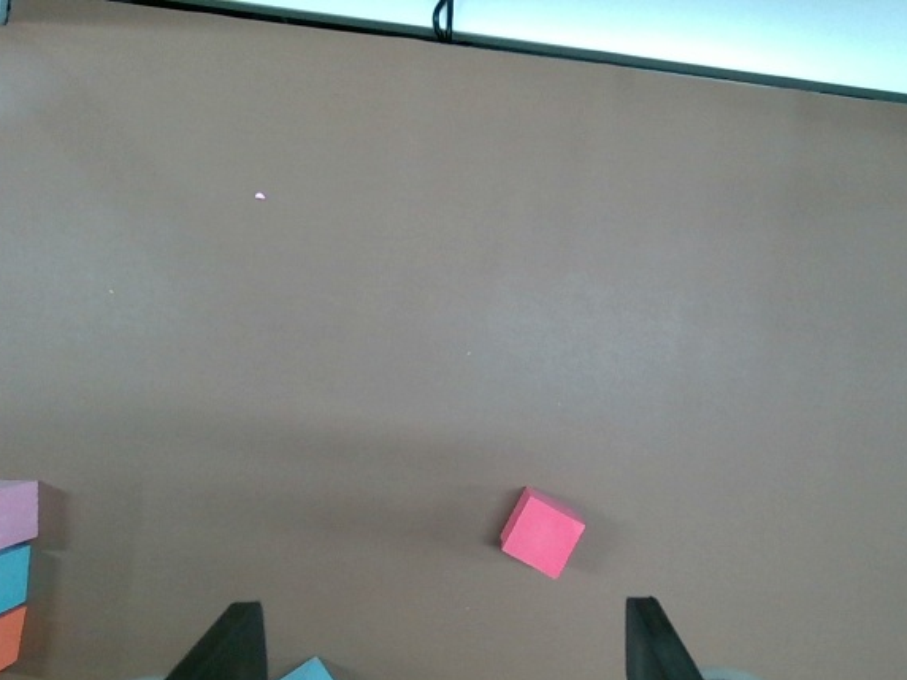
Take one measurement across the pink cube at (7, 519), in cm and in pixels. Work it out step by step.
Physical size ≈ 6.4 cm
Endpoints: (7, 481), (7, 546)
Size in the image = 546 − 481 = 65 px
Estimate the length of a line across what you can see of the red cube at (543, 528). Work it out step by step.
Physical size ≈ 6.6 cm
Endpoints: (524, 564), (558, 502)
Size in the image = √((558 − 524)² + (564 − 502)²) = 71 px
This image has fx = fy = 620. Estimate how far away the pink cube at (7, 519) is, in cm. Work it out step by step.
Distance from the camera = focal length × physical size ÷ size in the image = 620 × 6.4 ÷ 65 = 61.0 cm
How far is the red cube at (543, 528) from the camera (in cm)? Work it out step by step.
Distance from the camera = focal length × physical size ÷ size in the image = 620 × 6.6 ÷ 71 = 57.6 cm
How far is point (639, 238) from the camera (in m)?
0.636
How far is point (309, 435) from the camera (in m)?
0.640
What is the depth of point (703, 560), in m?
0.635
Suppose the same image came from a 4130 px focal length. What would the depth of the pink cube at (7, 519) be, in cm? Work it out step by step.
Distance from the camera = focal length × physical size ÷ size in the image = 4130 × 6.4 ÷ 65 = 406.6 cm
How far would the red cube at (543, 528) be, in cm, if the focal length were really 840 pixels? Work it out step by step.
Distance from the camera = focal length × physical size ÷ size in the image = 840 × 6.6 ÷ 71 = 78.1 cm
